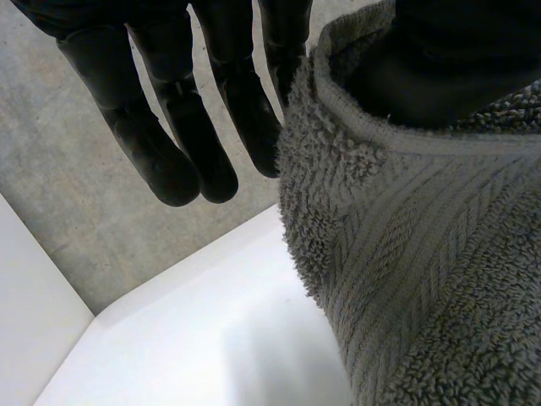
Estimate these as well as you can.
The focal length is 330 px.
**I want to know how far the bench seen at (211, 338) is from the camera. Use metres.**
0.320

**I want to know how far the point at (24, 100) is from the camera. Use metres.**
0.552

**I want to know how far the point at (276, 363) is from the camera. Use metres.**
0.242

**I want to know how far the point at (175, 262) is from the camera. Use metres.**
0.635

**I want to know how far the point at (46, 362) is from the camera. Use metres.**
0.447

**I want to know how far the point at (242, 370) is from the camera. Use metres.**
0.255

